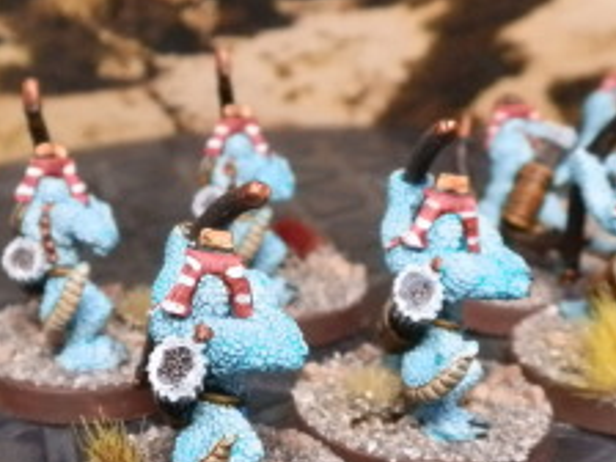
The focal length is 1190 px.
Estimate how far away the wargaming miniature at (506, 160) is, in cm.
14.4
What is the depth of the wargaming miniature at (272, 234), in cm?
13.9
